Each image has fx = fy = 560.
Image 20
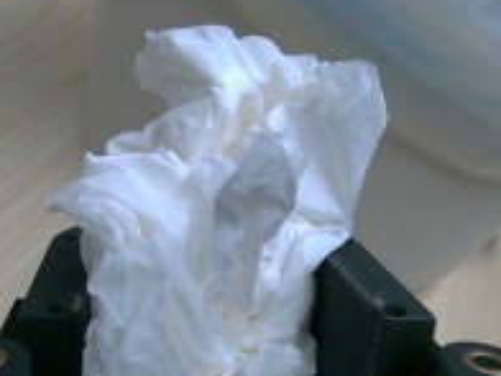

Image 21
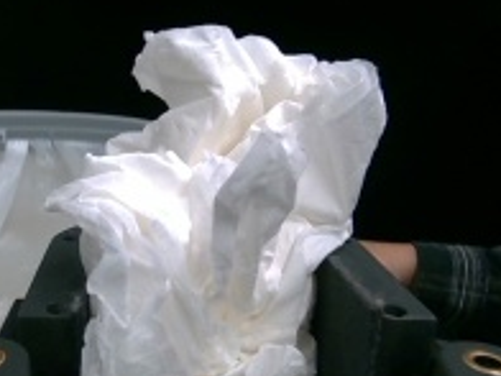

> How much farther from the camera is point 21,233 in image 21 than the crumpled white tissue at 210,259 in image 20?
0.170 m
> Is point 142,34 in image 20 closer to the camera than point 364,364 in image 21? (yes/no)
no
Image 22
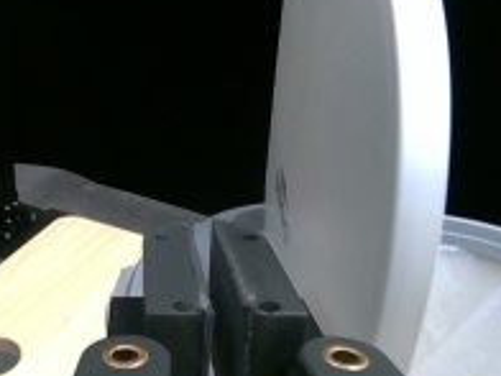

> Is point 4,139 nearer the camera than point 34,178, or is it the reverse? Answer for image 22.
point 4,139
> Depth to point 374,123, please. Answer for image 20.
0.094 m
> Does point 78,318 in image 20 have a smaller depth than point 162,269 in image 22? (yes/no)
yes
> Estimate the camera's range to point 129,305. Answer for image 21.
0.072 m
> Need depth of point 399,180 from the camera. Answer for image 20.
0.196 m
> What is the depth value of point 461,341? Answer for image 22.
0.274 m
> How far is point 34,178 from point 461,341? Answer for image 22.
1.935 m
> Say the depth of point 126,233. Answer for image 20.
0.075 m
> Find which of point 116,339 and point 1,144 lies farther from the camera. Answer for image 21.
point 1,144
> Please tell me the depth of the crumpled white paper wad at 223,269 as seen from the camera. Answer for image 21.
0.081 m
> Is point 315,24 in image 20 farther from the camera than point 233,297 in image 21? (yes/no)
yes
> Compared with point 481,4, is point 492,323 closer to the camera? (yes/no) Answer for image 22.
yes
